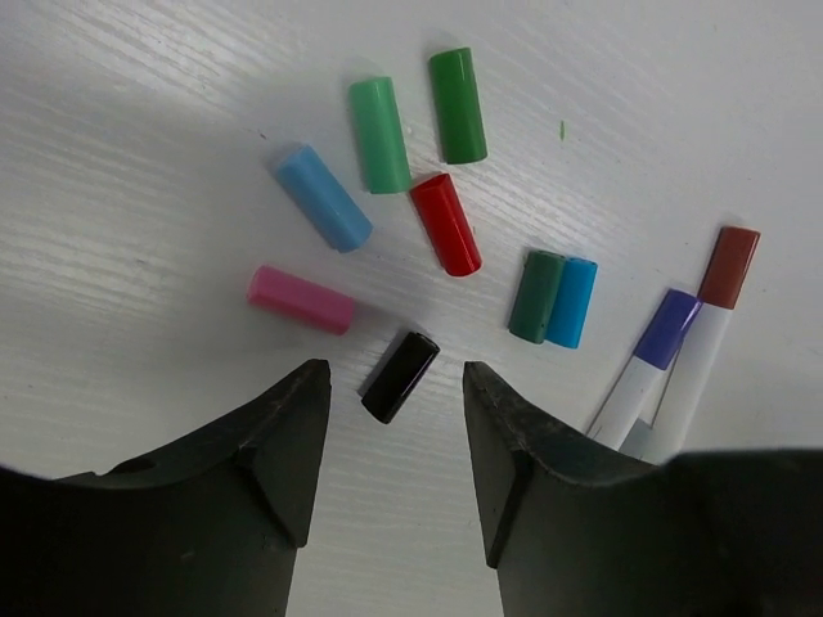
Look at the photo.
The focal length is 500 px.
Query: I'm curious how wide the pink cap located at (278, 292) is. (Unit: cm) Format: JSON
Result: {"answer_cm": 1.1}
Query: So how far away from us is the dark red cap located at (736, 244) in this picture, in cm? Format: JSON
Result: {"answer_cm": 18.7}
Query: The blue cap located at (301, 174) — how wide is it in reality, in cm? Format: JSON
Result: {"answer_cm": 1.3}
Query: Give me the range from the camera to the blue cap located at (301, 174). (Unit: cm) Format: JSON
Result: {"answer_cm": 13.4}
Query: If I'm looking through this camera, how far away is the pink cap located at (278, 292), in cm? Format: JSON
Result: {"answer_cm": 14.3}
